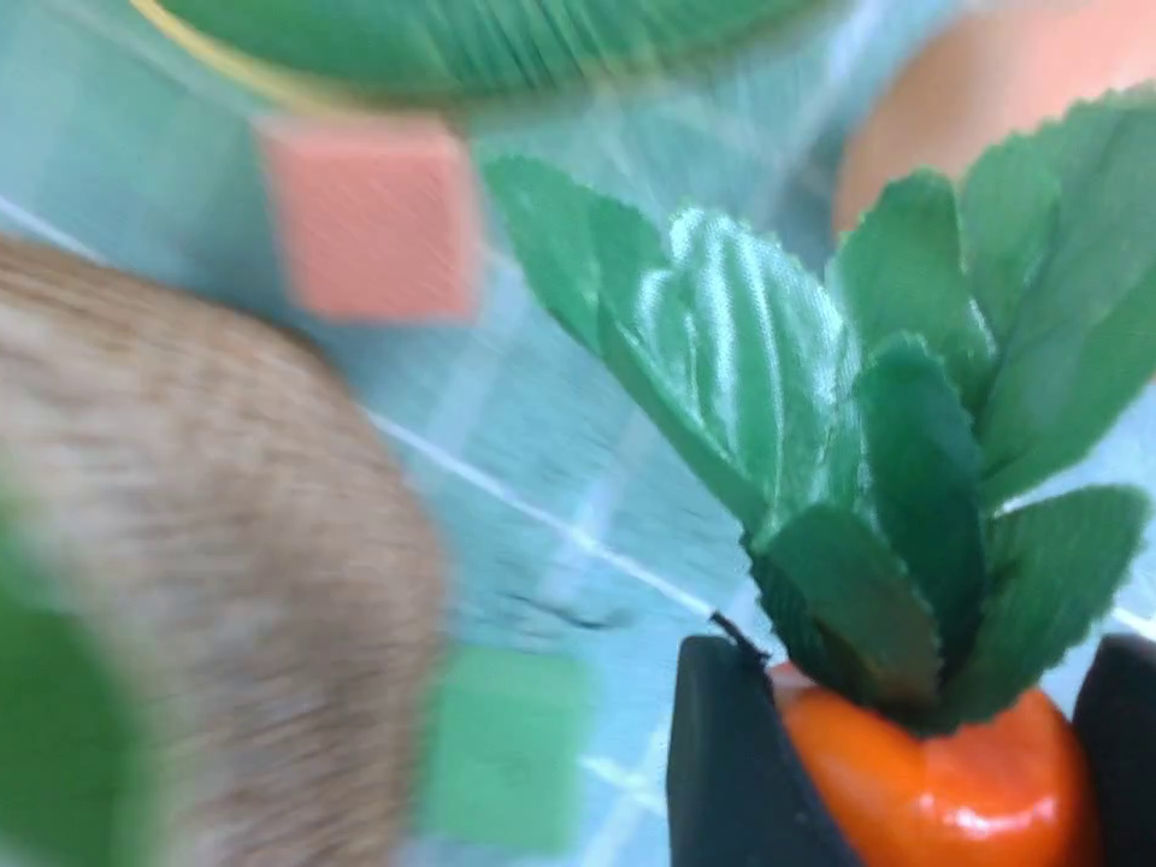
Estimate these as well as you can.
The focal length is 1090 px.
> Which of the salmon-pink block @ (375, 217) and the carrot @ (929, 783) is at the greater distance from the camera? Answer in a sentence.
Comparing how far the salmon-pink block @ (375, 217) and the carrot @ (929, 783) are from the camera, the farther is the salmon-pink block.
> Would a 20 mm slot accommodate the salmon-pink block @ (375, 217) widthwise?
no
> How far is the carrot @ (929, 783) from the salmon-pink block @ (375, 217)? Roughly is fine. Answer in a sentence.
The distance from the carrot @ (929, 783) to the salmon-pink block @ (375, 217) is 148 mm.
